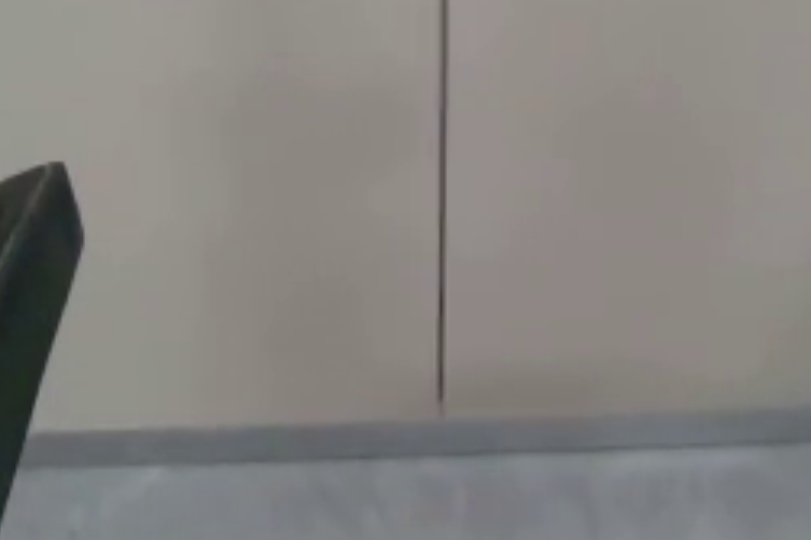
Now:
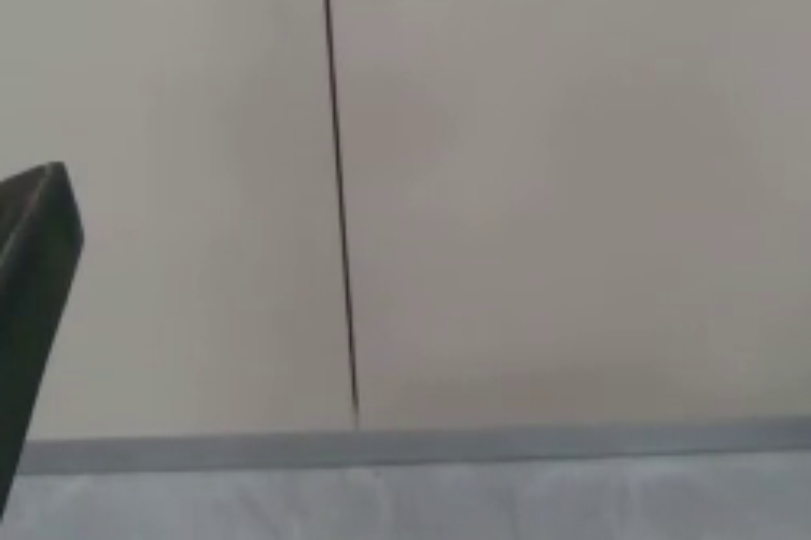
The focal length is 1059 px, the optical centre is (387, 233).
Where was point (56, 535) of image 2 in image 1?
[136, 525]
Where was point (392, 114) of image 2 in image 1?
[500, 104]
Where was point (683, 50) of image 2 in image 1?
[791, 40]
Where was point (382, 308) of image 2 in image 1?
[475, 298]
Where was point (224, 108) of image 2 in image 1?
[335, 98]
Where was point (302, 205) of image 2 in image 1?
[404, 194]
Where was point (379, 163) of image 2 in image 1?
[484, 153]
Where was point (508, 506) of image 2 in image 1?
[583, 496]
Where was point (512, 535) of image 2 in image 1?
[588, 525]
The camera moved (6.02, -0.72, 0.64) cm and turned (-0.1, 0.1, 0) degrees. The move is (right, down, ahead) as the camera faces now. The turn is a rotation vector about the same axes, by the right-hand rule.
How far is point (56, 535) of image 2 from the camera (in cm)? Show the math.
Same point in image 1: (136, 525)
Lens distortion: small
With the camera's turn undone = (136, 525) rotated by (0.1, -0.1, 0) degrees = (134, 523)
Shift in x = 134 - 56 = 78 px
Pixels from centre = 134 - 387 = -253 px
Depth = (focal length * move right - pixels from centre * move ahead) / shift = (1059 * 6.02 - (-253) * 0.64) / 78 = (6375.18 - (-161.92)) / 78 = 6537.1 / 78 = 83.8 cm
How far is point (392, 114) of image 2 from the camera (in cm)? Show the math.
Same point in image 1: (500, 104)
Lens distortion: small
With the camera's turn undone = (500, 104) rotated by (0.1, -0.1, 0) degrees = (498, 102)
Shift in x = 498 - 392 = 106 px
Pixels from centre = 498 - 387 = 111 px
Depth = (focal length * move right - pixels from centre * move ahead) / shift = (1059 * 6.02 - 111 * 0.64) / 106 = (6375.18 - 71.04) / 106 = 6304.14 / 106 = 59.5 cm
